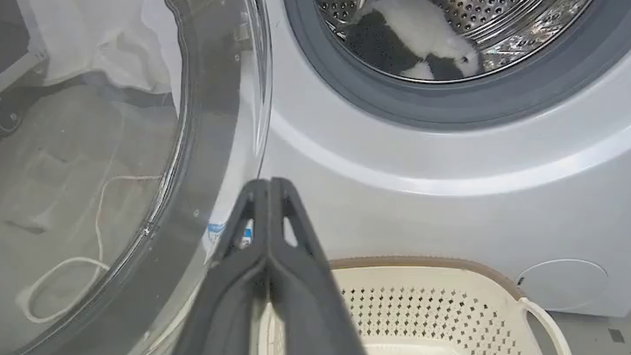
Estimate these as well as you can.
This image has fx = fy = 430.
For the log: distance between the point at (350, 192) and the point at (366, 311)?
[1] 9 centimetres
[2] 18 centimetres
2
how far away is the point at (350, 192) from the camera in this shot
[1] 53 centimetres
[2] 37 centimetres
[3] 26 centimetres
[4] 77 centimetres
1
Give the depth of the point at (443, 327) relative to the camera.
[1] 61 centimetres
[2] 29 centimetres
1
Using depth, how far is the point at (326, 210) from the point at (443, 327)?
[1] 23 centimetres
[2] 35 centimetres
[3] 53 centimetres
1
